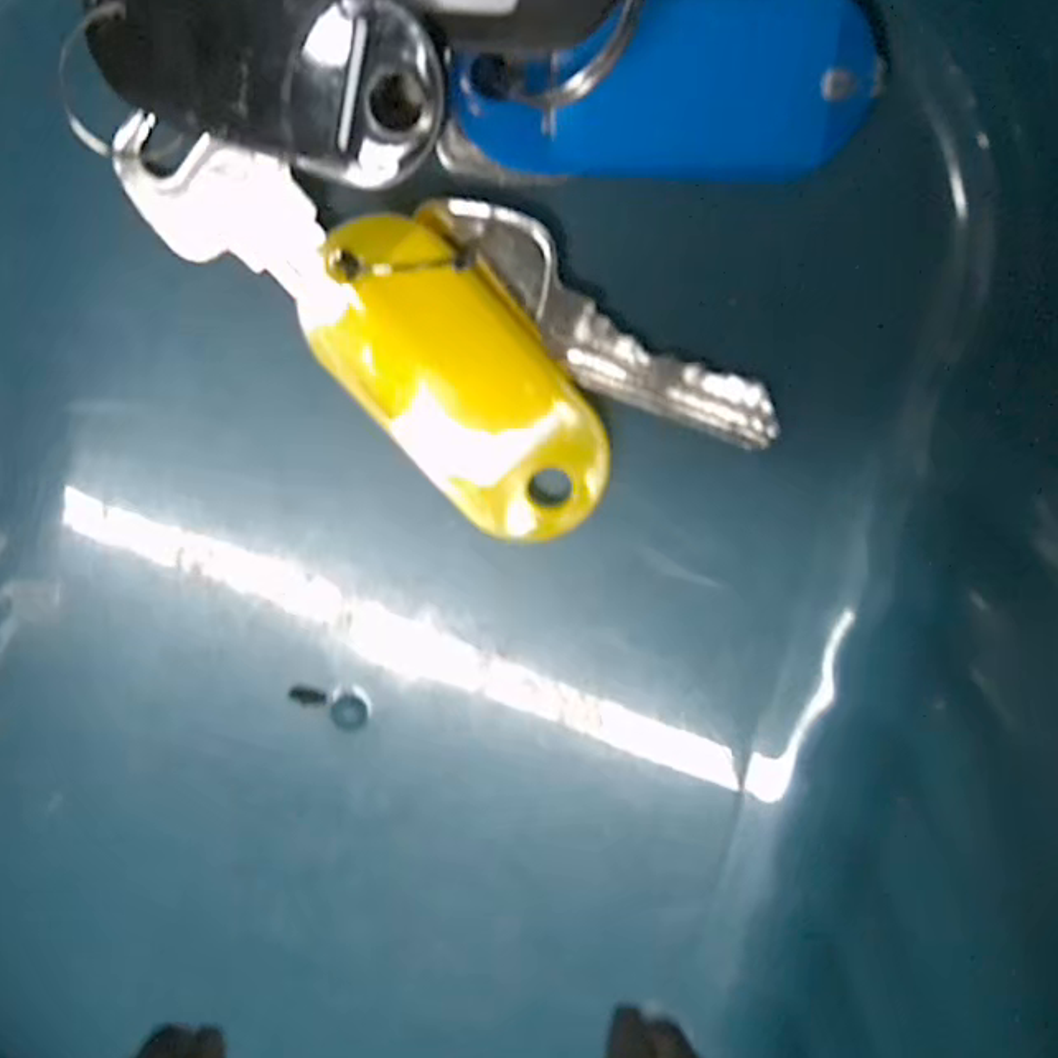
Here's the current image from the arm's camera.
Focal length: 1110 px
Width across the yellow-tagged key at pixel (426,341), please. Use cm. Roughly is fine. Answer in JSON.
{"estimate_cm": 2}
How long is the yellow-tagged key at pixel (426,341), as best you can tell in cm? Roughly is fine. Answer in JSON.
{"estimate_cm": 5}
What's the distance to the blue tag at pixel (744,79) from the camera position in cm? Roughly is fine. Answer in JSON.
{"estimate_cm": 13}
